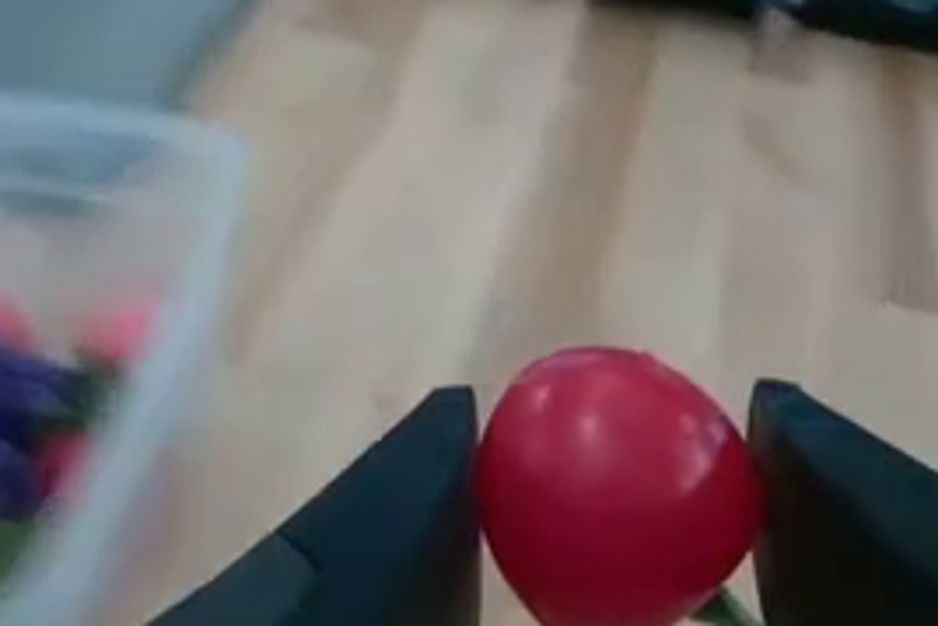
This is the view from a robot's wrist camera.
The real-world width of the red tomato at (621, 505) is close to 0.023 meters.
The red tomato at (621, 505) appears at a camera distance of 0.089 meters.
